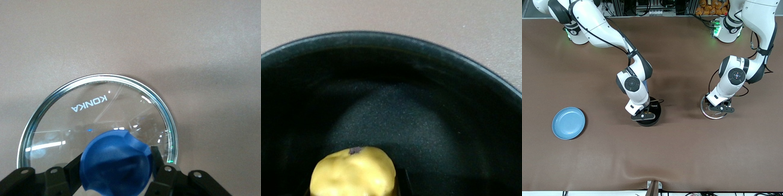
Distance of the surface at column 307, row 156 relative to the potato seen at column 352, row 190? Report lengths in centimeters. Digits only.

6

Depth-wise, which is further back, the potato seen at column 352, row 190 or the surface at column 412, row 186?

surface at column 412, row 186

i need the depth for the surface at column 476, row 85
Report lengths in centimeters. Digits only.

10

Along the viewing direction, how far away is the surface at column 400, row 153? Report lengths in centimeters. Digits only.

17

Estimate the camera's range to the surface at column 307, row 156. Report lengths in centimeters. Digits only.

16

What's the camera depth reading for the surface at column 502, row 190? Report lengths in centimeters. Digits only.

15

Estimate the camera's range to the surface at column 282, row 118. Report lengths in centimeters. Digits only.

15

